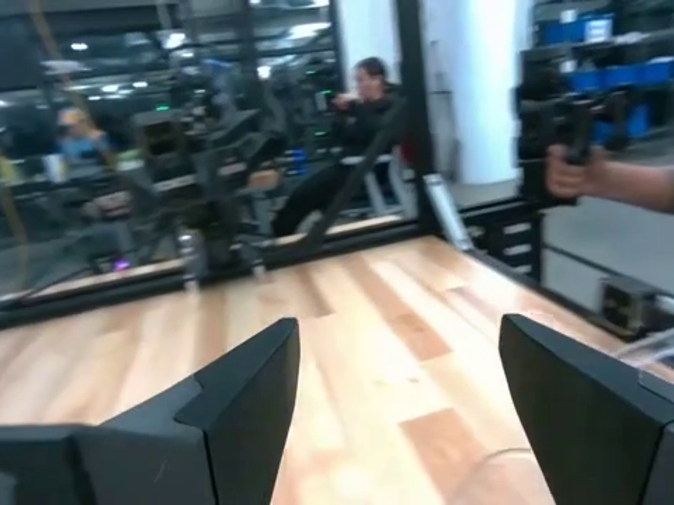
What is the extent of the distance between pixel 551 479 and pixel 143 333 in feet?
1.98

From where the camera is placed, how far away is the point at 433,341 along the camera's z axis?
1.546 ft

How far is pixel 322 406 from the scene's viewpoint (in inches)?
15.65

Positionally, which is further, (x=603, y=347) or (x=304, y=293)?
(x=304, y=293)

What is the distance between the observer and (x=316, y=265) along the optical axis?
74.9cm

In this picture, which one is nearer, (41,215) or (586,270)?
(586,270)

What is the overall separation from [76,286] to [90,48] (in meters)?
3.27

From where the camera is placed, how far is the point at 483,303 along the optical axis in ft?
1.75

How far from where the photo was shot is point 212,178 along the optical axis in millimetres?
559

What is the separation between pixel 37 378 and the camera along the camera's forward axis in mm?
531

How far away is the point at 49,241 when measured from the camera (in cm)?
351.9

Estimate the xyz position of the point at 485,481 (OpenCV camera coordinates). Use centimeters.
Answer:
(9.8, 15.2, 29.3)

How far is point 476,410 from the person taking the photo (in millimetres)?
359

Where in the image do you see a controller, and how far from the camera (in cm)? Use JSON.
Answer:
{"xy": [576, 140], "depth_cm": 46.7}

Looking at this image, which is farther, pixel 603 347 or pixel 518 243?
pixel 518 243

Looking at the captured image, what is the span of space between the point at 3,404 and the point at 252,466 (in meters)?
0.54

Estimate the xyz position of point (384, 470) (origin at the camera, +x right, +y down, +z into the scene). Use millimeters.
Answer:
(34, 154, 316)

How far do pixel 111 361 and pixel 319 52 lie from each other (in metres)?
3.38
